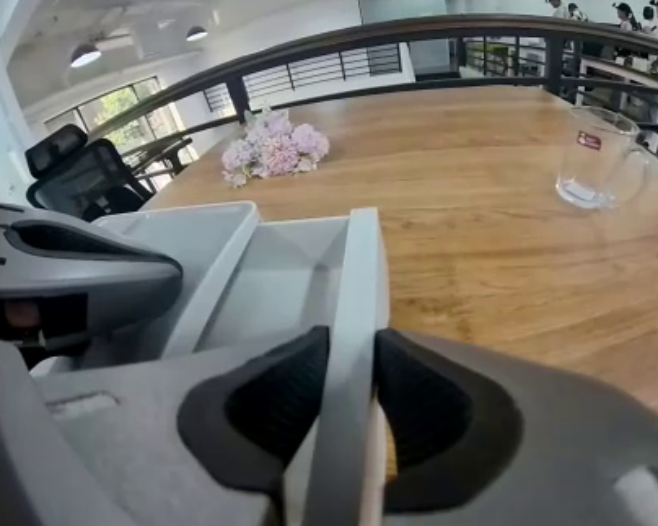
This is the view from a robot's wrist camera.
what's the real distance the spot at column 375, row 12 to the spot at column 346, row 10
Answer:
0.68 m
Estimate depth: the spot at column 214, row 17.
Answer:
3.65 m
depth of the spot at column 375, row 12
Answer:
3.64 m
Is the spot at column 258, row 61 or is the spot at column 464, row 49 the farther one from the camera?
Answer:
the spot at column 464, row 49
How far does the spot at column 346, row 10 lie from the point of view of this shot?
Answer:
3.68 m
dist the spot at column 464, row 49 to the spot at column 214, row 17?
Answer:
5.90 m
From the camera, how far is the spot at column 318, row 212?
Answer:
0.30 m
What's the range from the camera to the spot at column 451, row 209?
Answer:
0.25 m
